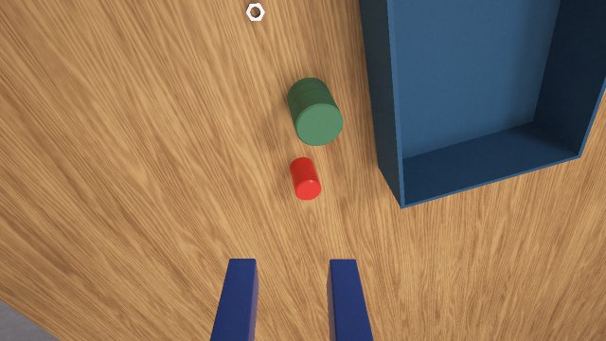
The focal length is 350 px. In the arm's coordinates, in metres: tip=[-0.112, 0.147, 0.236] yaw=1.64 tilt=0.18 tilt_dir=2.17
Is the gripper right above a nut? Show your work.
Nut: pixel (258, 15)
Spot straight below the gripper: (250, 28)
Gap right in the image: about 0.008 m
Gap up in the image: about 0.011 m
Image right, in the arm's axes = (cos(yaw), sin(yaw)) = (cos(1.64), sin(1.64)) = (-0.069, 0.998)
Image up, in the arm's axes = (-sin(yaw), cos(yaw)) = (-0.998, -0.069)
Move = gap right * image right + gap up * image up = 0.008 * (-0.069, 0.998) + 0.011 * (-0.998, -0.069) = (-0.012, 0.007) m
New position = tip + move = (-0.112, 0.147) + (-0.012, 0.007) = (-0.124, 0.154) m
Length of the move = sqrt((-0.012)^2 + 0.007^2) = 0.014 m
Lined up (within 0.02 m)? 0.014 < 0.02, so yes
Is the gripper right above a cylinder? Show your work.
Cylinder: pixel (313, 112)
Spot straight below the gripper: (250, 28)
Gap right in the image: about 0.046 m
Gap up in the image: about -0.051 m
Image right, in the arm's axes = (cos(yaw), sin(yaw)) = (cos(1.64), sin(1.64)) = (-0.069, 0.998)
Image up, in the arm's axes = (-sin(yaw), cos(yaw)) = (-0.998, -0.069)
Move = gap right * image right + gap up * image up = 0.046 * (-0.069, 0.998) + (-0.051) * (-0.998, -0.069) = (0.048, 0.049) m
New position = tip + move = (-0.112, 0.147) + (0.048, 0.049) = (-0.064, 0.196) m
Length of the move = sqrt(0.048^2 + 0.049^2) = 0.069 m
Lined up (within 0.02 m)? 0.069 >= 0.02, so no
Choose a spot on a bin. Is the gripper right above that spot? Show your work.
Bin: pixel (480, 88)
Spot straight below the gripper: (250, 28)
Gap right in the image: about 0.231 m
Gap up in the image: about -0.064 m
Image right, in the arm's axes = (cos(yaw), sin(yaw)) = (cos(1.64), sin(1.64)) = (-0.069, 0.998)
Image up, in the arm's axes = (-sin(yaw), cos(yaw)) = (-0.998, -0.069)
Move = gap right * image right + gap up * image up = 0.231 * (-0.069, 0.998) + (-0.064) * (-0.998, -0.069) = (0.048, 0.235) m
New position = tip + move = (-0.112, 0.147) + (0.048, 0.235) = (-0.064, 0.382) m
Length of the move = sqrt(0.048^2 + 0.235^2) = 0.240 m
Lined up (within 0.02 m)? 0.240 >= 0.02, so no
